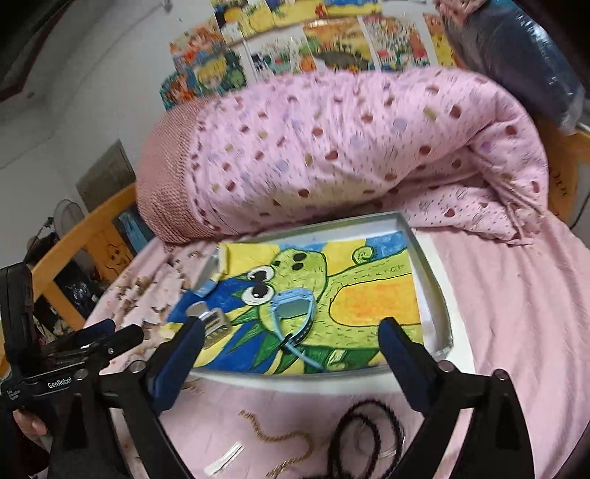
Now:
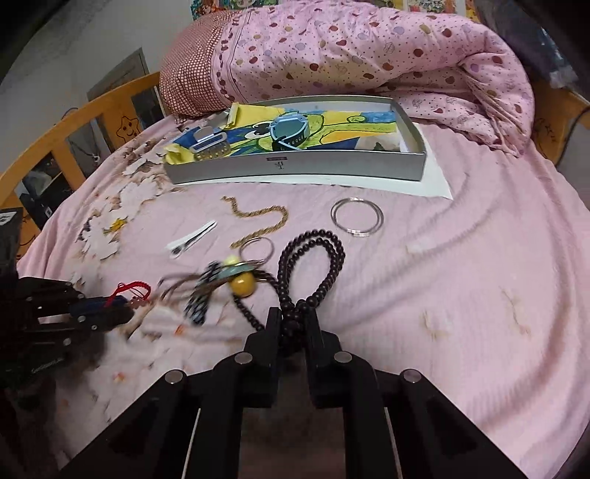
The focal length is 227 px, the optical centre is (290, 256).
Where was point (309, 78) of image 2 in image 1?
[300, 203]
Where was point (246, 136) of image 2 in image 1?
[244, 299]
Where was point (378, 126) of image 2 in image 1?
[389, 266]
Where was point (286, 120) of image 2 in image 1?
[288, 300]
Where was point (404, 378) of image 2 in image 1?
on the gripper
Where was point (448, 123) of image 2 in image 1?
[462, 226]
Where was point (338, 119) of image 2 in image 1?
[343, 260]
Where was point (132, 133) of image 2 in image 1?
[122, 261]
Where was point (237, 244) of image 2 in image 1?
[272, 474]
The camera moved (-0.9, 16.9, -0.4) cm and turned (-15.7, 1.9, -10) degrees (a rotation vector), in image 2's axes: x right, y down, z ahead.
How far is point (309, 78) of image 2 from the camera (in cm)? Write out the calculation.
Same point in image 1: (300, 203)
Lens distortion: too large to triangulate
Estimated depth ~ 34.5 cm
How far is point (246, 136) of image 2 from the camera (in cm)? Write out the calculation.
Same point in image 1: (244, 299)
Lens distortion: too large to triangulate
Estimated depth ~ 35.7 cm
